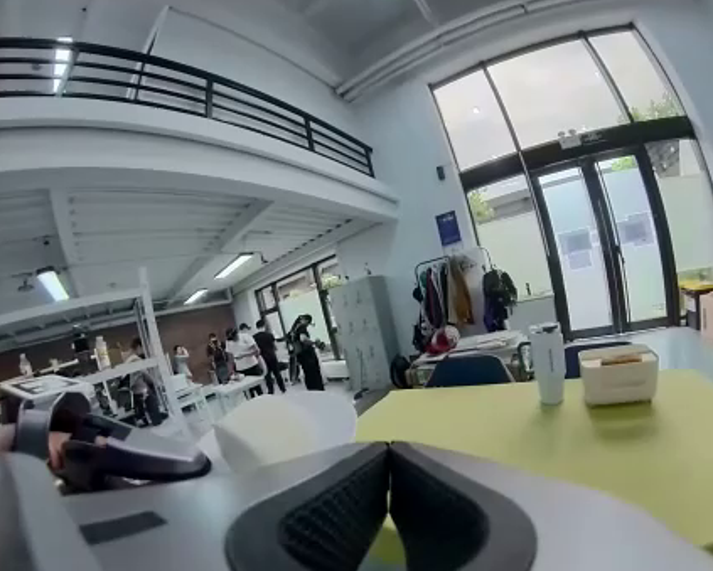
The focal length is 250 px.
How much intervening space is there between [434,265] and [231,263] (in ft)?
10.055

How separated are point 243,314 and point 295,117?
16.224ft

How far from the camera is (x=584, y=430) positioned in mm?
404

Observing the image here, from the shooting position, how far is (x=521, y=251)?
3.143m

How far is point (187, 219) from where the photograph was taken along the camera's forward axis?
2947 mm

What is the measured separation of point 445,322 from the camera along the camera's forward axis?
310.4cm

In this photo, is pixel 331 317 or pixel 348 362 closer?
pixel 348 362

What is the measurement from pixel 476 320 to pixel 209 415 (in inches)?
198.71

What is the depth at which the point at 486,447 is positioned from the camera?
50.3 centimetres

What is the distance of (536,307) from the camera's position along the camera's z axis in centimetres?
259.8

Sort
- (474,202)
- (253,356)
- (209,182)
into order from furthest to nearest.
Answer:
(253,356), (474,202), (209,182)

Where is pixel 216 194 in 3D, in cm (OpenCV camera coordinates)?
(-153.7, -101.7, 267.4)

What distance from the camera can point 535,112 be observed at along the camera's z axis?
9.351ft

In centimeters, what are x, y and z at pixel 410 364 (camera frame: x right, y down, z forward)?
(63.4, 94.1, 289.0)

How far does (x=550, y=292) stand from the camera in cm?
260.4

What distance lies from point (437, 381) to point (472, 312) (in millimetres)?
2367

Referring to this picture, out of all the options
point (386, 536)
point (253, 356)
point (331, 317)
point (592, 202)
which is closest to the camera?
point (386, 536)

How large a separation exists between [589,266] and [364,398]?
370.7cm

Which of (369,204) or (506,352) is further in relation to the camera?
(369,204)

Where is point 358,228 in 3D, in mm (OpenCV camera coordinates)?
(20, -986, 4413)

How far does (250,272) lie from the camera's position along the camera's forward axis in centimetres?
608.1

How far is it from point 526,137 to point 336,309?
3990 millimetres

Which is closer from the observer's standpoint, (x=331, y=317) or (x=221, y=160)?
(x=221, y=160)
